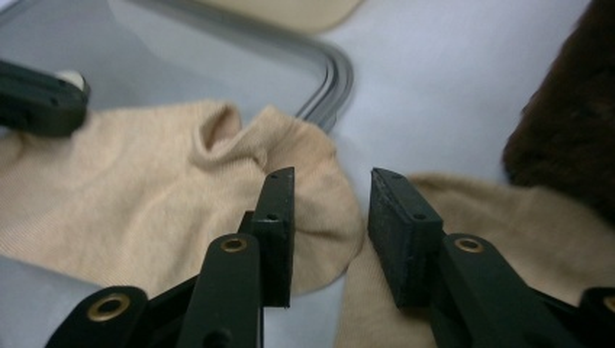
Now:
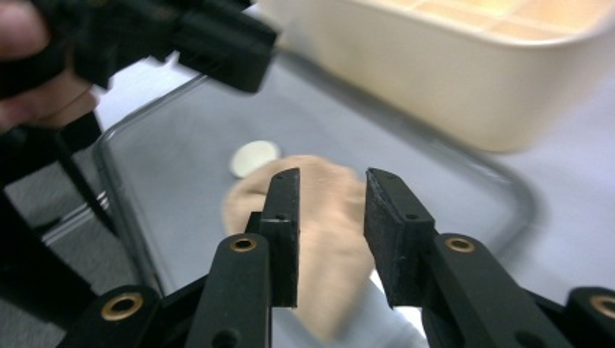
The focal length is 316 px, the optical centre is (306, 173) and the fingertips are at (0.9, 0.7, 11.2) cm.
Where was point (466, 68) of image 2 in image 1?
out of view
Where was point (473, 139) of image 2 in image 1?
[293, 22]
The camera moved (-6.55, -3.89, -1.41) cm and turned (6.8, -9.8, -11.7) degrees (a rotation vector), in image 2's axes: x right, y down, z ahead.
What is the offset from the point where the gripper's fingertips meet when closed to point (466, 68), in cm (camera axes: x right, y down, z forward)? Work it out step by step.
Match in image 1: out of view, so can't triangulate
Depth: about 15.9 cm
Right of the camera = (x - centre x) * depth / focal length = (466 - 306) * 15.9 / 316 = 8.1 cm
Down from the camera = (y - centre y) * depth / focal length = (68 - 173) * 15.9 / 316 = -5.3 cm
Offset = (right, down, depth) - fingertips = (8.1, -5.3, 15.9) - (0.9, 0.7, 11.2) = (7.2, -6.0, 4.7) cm
Would the fingertips close on that exact spot? no
